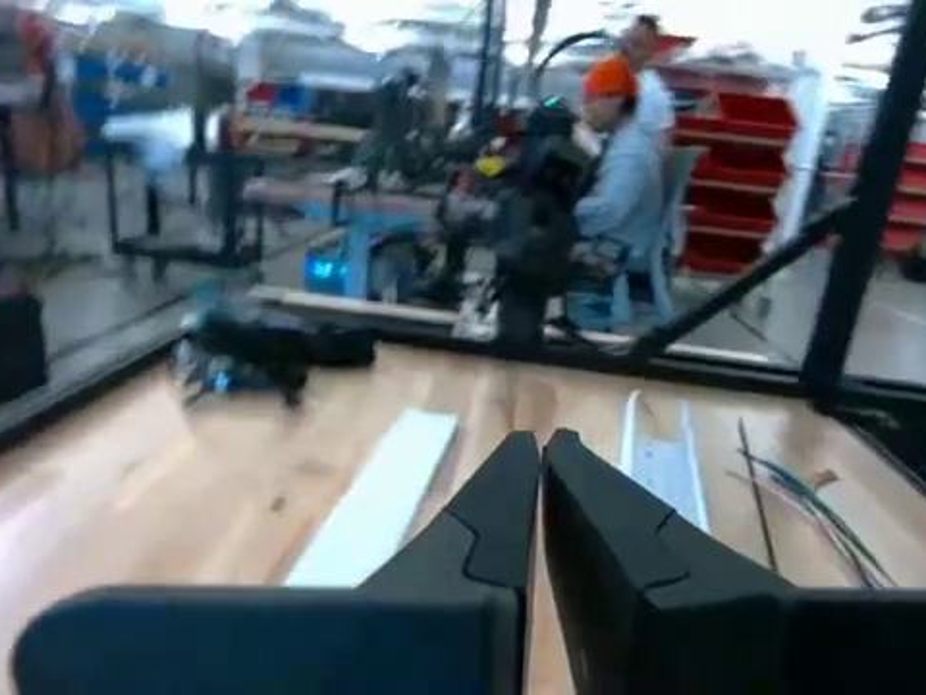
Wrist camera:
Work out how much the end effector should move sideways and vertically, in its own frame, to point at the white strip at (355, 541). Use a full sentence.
In the gripper's own frame, pointing the fingers straight at the white strip at (355, 541) calls for a shift of 0.085 m left and 0.178 m down.

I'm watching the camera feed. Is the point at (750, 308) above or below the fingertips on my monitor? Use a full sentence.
In the photo, the point at (750, 308) is above the fingertips.

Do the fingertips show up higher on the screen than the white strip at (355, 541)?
Yes.

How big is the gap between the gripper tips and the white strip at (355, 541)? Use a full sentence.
The Euclidean distance from the gripper fingertips to the white strip at (355, 541) is 0.292 m.

